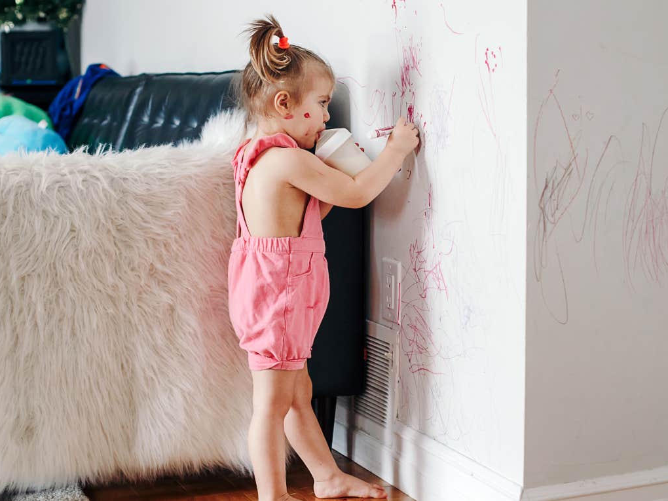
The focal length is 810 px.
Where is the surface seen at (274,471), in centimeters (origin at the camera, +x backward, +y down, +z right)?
(-140, 38, -10)

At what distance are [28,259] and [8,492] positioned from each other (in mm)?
439

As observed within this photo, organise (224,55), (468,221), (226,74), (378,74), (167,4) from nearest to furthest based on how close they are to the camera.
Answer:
(468,221)
(378,74)
(226,74)
(224,55)
(167,4)

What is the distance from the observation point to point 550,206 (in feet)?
3.91

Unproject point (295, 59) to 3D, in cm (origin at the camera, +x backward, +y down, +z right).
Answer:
(-141, -33, -7)

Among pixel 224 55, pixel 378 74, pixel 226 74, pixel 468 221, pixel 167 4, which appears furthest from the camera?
pixel 167 4

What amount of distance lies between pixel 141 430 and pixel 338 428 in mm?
488

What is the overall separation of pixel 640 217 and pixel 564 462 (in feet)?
1.28

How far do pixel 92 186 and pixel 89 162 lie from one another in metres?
0.06

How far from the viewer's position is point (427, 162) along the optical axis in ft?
4.67

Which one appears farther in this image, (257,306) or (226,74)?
(226,74)

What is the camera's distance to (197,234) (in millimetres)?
1478

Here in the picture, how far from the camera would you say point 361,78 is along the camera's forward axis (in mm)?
1640

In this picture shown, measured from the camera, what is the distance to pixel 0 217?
53.6 inches

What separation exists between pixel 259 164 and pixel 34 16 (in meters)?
3.01

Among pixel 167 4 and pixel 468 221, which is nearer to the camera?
pixel 468 221

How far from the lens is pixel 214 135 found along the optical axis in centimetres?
162

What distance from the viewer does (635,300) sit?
1.26 m

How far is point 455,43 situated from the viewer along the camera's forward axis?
4.32 ft

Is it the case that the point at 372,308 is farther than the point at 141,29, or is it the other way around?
the point at 141,29

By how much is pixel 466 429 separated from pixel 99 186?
0.76 meters

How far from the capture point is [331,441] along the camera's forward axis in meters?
1.69

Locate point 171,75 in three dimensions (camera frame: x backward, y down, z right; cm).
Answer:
(-234, -50, -47)
